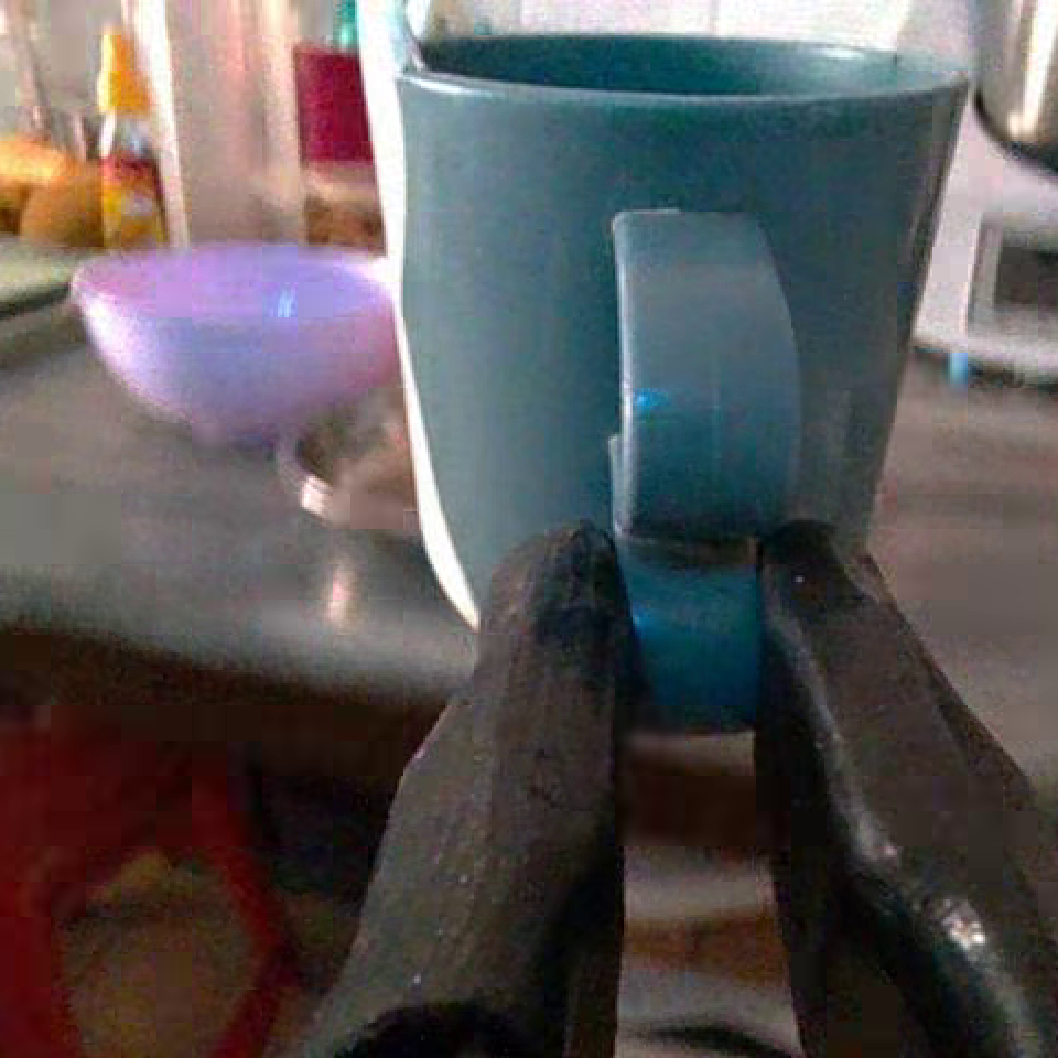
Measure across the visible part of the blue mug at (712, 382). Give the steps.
Real span ≈ 7.3 cm
Edges: (402, 350), (895, 401)
Span in pixels = sqrt((895 - 402)^2 + (401 - 350)^2) = 496 px
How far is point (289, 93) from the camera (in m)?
0.547
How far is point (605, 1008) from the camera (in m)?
0.066
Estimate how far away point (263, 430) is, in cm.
36.4
